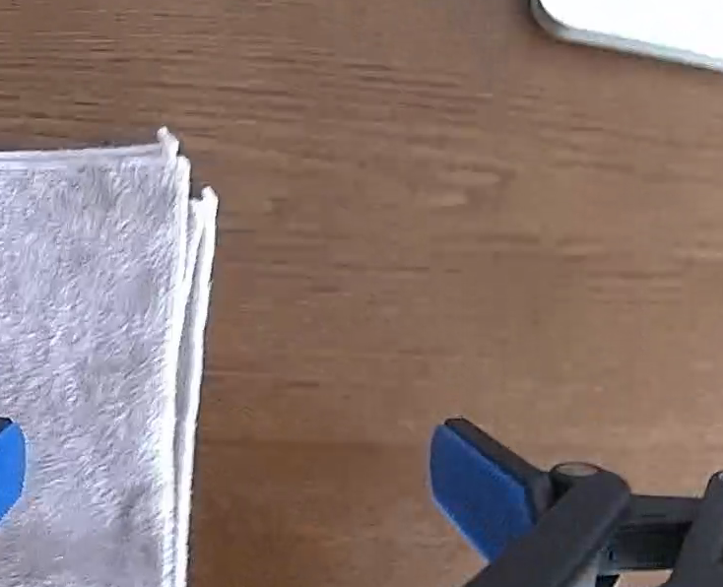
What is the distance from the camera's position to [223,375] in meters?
0.239

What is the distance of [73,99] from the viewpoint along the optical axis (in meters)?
0.252

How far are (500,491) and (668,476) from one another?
6.70 inches

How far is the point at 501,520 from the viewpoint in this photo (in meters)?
0.108

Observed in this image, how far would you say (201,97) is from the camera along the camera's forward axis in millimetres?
256

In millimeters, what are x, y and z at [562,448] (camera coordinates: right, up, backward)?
(71, -53, -245)

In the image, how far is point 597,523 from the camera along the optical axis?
85 mm

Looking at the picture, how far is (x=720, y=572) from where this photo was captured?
7.0cm

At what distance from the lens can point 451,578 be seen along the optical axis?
0.233 meters

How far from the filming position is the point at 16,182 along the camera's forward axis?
0.761 feet

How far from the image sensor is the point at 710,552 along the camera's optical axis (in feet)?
0.258

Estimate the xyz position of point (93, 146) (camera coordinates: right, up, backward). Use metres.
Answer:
(-0.096, 0.054, -0.249)

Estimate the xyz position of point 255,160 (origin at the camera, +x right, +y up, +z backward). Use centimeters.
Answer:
(-3.7, 4.7, -25.4)
